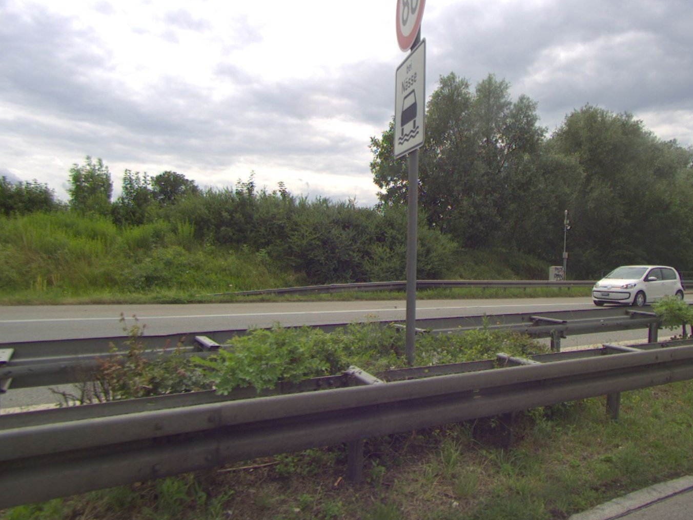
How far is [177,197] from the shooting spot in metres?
24.7

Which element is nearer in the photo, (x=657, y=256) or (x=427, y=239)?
(x=427, y=239)

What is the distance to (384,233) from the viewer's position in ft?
86.2

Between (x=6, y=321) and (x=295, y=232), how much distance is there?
44.1 ft

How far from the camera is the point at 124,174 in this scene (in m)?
23.8

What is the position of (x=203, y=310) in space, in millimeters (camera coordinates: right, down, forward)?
(-3635, 1218, 12906)

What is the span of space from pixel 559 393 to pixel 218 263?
19.4m

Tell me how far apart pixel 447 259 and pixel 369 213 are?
4.85 metres

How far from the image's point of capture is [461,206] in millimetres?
32625

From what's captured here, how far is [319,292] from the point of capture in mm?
18333

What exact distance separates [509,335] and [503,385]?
5.85ft

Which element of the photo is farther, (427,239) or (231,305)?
(427,239)

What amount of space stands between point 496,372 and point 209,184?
75.9 ft

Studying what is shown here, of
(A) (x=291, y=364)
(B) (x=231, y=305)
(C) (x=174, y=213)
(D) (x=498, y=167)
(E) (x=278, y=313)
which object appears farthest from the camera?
(D) (x=498, y=167)

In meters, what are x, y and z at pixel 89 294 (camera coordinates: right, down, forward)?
(-7.37, 0.95, 14.62)

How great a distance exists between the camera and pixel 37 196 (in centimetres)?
2155

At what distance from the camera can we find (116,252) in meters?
19.9

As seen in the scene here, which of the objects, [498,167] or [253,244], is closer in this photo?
[253,244]

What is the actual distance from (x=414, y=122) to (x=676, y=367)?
3.08 metres

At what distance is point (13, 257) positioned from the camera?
57.6 feet

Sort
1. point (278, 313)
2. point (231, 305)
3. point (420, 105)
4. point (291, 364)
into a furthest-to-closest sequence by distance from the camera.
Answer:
1. point (231, 305)
2. point (278, 313)
3. point (420, 105)
4. point (291, 364)

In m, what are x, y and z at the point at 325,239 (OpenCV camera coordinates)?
(-1.00, -0.95, 24.14)

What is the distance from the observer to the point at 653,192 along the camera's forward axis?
3597 centimetres
